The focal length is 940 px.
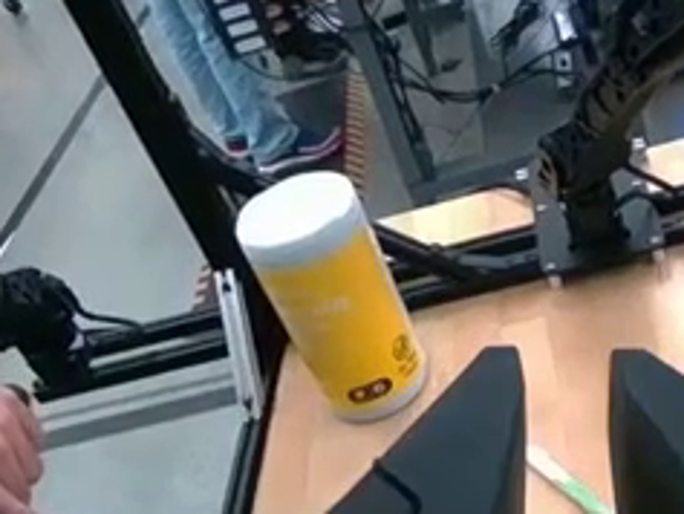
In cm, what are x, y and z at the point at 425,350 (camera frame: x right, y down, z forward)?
(8.5, 9.2, 93.0)

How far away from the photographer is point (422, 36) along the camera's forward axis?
2778 millimetres

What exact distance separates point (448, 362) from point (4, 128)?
12.903ft

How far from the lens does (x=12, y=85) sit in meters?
4.894

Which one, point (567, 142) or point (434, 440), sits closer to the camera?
point (434, 440)

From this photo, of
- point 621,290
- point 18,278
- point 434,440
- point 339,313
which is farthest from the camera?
point 18,278

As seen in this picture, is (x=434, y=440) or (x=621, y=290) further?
(x=621, y=290)

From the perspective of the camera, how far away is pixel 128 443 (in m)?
2.368

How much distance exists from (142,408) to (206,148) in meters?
1.656

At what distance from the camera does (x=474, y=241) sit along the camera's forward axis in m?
1.017

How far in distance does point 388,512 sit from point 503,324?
2.826ft

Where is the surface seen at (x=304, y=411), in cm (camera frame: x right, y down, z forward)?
(-3.3, 14.9, 92.8)

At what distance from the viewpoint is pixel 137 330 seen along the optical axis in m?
1.104

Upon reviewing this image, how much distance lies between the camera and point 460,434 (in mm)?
80

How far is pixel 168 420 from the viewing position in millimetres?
2377

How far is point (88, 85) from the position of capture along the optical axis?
4.526 meters

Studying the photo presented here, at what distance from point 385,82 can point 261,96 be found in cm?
96.4

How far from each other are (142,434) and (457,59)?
1.582m

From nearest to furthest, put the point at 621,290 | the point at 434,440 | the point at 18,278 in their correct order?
the point at 434,440
the point at 621,290
the point at 18,278

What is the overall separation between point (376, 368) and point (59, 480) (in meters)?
1.710

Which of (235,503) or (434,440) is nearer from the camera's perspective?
(434,440)

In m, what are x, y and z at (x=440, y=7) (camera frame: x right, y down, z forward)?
(0.334, -0.838, 3.107)

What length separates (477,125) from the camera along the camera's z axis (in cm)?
282.9
